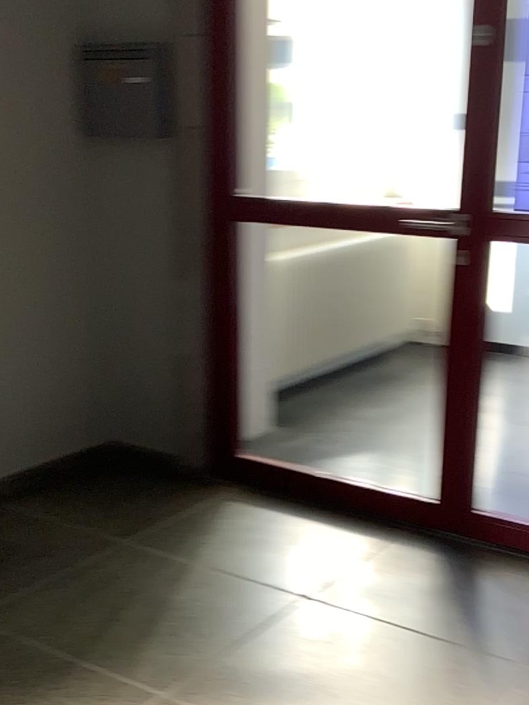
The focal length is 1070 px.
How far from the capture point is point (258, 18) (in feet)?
13.7

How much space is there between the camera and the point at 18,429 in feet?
13.3

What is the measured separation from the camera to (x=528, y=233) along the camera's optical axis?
336cm

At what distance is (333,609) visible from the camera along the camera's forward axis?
3103 mm

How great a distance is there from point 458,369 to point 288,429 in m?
1.51

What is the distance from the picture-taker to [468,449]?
3.64 meters

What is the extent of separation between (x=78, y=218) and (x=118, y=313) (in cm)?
41

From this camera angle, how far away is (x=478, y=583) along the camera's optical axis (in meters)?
3.28

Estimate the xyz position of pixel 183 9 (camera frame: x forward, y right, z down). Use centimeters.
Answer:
(390, -29, -122)

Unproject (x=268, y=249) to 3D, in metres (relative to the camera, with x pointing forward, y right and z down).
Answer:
(4.54, 0.02, -0.43)

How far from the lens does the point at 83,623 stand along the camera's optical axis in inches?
118

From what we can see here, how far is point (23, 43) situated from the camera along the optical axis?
384cm

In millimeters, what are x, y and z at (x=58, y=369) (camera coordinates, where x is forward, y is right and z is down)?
(4186, -808, 65)

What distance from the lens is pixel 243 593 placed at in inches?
126
